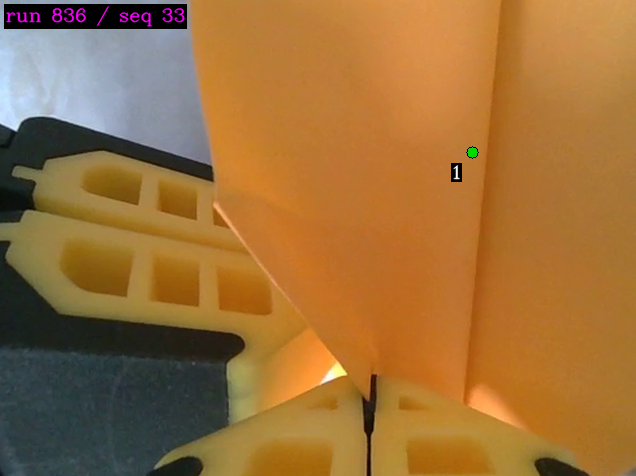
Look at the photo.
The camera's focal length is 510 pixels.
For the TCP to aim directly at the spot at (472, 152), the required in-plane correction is 0.016 m right and 0.044 m up.
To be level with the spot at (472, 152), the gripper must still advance 0.011 m.
